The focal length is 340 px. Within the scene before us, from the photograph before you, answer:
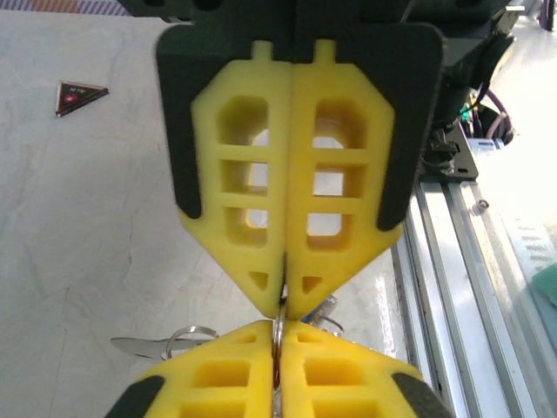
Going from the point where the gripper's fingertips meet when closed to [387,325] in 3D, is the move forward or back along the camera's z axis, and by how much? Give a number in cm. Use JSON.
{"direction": "forward", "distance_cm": 18.1}

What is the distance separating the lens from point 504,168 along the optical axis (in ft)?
1.241

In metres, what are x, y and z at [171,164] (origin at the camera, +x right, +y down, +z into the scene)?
(-0.022, -0.010, 0.072)

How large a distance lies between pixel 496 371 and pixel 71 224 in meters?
0.383

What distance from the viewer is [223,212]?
7.6 centimetres

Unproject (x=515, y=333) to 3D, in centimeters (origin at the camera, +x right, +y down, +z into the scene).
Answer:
(19.4, 9.8, 27.0)

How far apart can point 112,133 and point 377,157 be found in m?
0.400

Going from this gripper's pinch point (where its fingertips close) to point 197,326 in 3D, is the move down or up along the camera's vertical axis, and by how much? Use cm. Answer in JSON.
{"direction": "down", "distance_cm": 5.6}

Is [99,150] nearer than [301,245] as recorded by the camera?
No

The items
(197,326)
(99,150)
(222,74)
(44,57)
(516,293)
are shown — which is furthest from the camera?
(44,57)

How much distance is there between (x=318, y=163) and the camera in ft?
0.226

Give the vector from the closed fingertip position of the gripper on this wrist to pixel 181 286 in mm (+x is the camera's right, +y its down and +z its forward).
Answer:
(-79, 29, 197)

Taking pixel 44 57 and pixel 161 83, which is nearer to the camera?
pixel 161 83

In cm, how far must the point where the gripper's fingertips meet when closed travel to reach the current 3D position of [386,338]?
20.7

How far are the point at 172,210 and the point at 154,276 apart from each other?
70 mm

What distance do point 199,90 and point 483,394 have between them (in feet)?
0.953

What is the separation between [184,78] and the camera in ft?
0.212

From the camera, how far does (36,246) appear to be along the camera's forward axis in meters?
0.309

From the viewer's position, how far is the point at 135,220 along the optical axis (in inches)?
12.89

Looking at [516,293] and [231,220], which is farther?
[516,293]

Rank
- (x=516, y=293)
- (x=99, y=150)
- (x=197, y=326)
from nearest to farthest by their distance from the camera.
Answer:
(x=197, y=326) → (x=516, y=293) → (x=99, y=150)

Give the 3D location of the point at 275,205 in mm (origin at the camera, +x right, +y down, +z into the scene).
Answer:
(0, -1, 74)

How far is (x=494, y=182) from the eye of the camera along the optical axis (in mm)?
365

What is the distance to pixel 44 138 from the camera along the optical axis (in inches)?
15.39

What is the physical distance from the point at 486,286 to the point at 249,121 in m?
0.300

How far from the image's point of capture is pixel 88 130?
40.1 cm

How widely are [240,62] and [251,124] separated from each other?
0.062 feet
